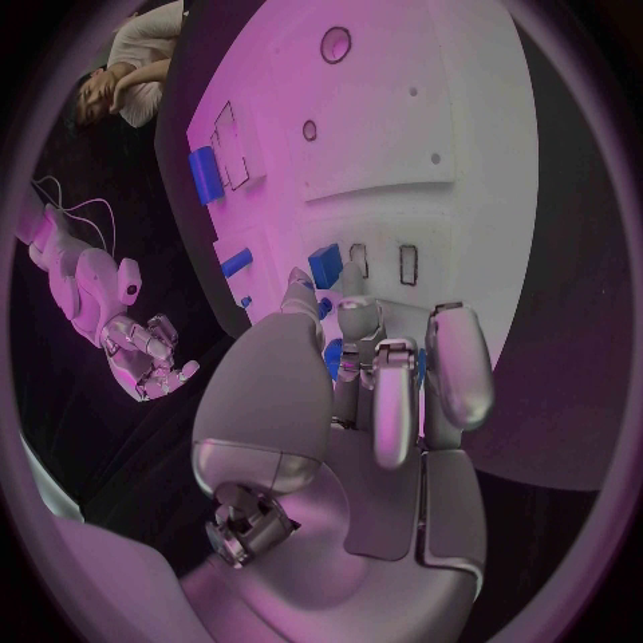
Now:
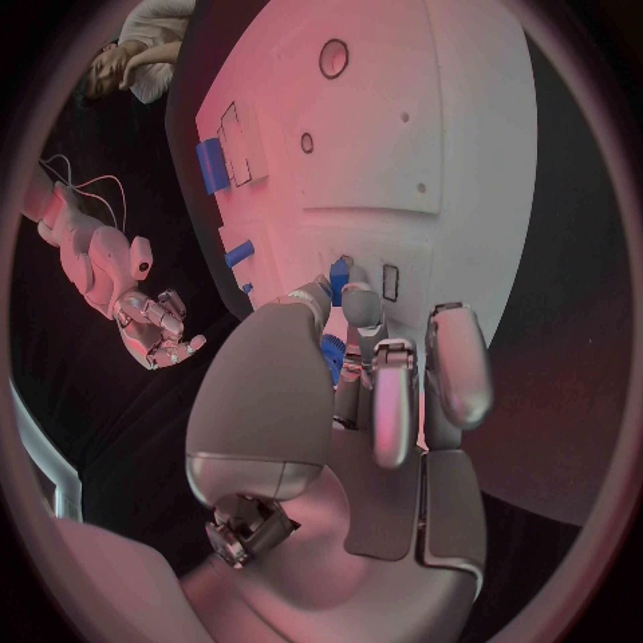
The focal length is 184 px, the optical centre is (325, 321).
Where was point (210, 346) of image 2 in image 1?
[205, 372]
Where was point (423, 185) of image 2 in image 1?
[438, 155]
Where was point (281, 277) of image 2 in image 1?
[283, 285]
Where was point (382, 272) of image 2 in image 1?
[399, 254]
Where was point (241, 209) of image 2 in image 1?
[237, 218]
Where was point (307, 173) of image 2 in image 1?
[311, 162]
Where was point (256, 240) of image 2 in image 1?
[254, 247]
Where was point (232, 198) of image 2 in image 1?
[227, 208]
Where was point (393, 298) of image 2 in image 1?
[411, 281]
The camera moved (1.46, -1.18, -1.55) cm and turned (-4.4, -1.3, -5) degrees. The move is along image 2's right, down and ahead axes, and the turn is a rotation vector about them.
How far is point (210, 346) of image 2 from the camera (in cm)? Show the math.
Same point in image 1: (205, 372)
Lens distortion: too large to triangulate
Estimated depth ≈ 90.8 cm
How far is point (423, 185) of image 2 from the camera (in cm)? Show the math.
Same point in image 1: (438, 155)
Lens distortion: too large to triangulate
Estimated depth ≈ 8.1 cm
